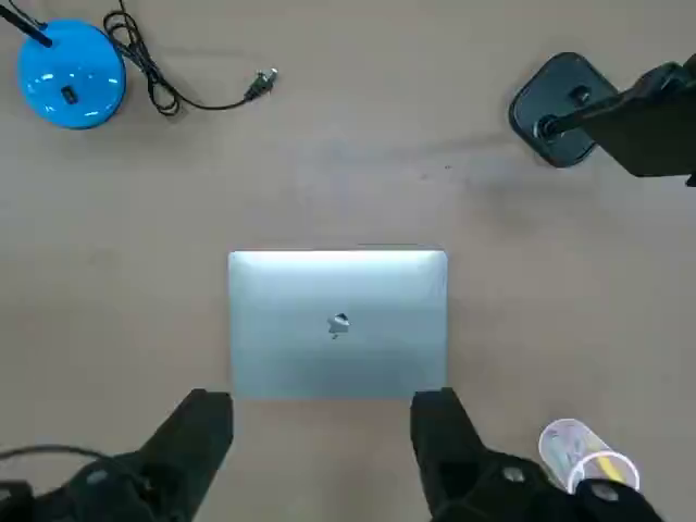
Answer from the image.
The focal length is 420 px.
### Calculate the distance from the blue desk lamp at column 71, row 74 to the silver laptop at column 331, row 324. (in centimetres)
48.1 cm

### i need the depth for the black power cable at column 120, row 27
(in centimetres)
56.2 cm

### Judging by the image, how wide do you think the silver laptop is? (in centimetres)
21.2 cm

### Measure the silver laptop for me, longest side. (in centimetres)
30.4 cm

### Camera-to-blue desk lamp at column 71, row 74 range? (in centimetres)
55.1 cm

